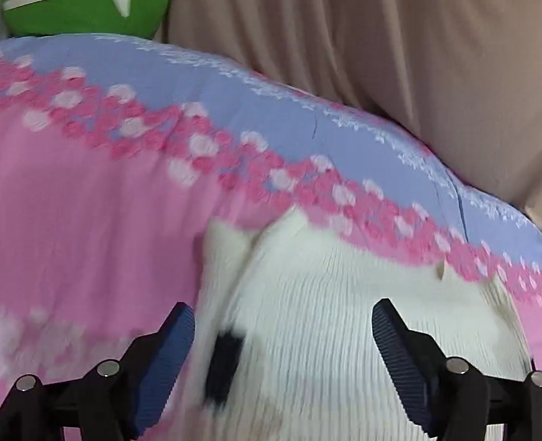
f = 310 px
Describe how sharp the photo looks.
Soft and somewhat blurry
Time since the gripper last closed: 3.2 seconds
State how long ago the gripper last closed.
The gripper last closed 3.2 seconds ago.
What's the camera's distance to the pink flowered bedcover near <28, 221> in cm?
18.4
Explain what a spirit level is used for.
A spirit level is used to check whether a surface is perfectly horizontal or vertical.
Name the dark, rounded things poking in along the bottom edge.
Gripper fingers
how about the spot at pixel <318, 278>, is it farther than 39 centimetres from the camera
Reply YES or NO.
NO
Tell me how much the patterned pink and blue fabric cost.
I can't tell what the fabric cost from this photo.
